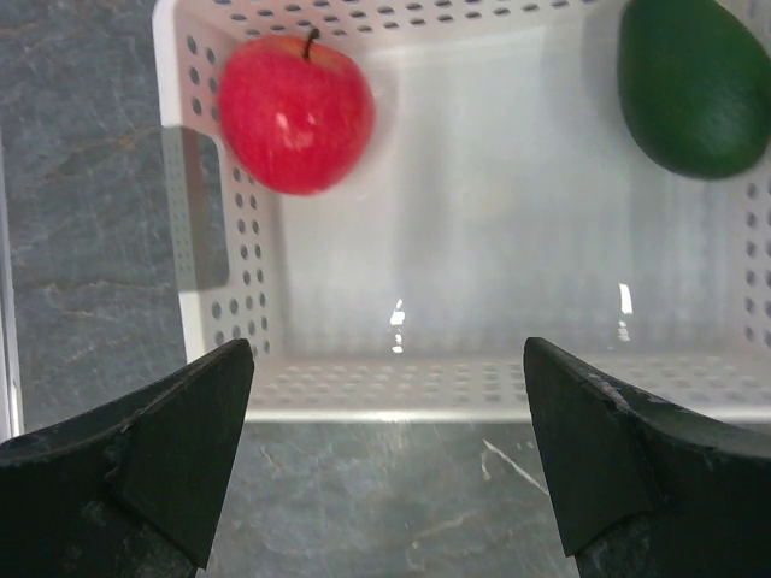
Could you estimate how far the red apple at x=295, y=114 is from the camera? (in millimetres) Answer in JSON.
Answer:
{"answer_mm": 219}
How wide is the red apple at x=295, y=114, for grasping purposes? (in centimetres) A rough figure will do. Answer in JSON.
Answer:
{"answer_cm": 8}
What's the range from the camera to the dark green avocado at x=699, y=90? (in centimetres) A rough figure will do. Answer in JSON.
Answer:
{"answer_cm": 20}
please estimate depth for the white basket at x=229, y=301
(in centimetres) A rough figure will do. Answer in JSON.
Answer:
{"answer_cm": 25}
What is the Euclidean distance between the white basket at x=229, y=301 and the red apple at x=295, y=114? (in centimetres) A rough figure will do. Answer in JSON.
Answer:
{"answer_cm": 10}
